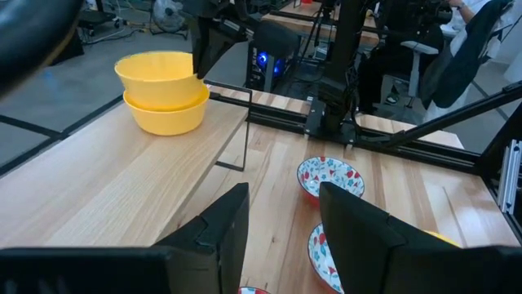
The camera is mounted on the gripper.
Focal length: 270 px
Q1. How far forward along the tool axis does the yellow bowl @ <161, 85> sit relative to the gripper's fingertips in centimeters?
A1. 24.3 centimetres

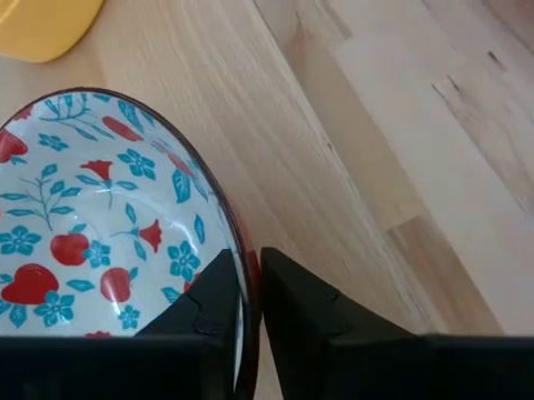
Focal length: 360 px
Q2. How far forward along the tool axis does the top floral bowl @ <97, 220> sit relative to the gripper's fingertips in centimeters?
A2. 4.4 centimetres

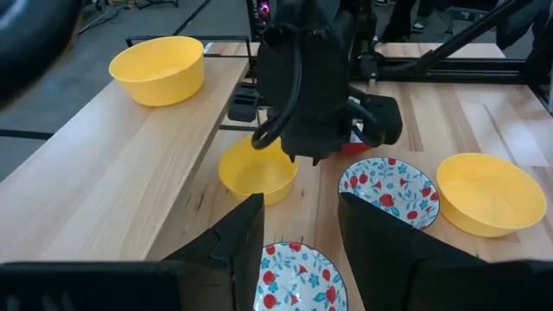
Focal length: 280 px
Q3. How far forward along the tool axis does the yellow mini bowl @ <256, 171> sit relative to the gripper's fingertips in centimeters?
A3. 32.9 centimetres

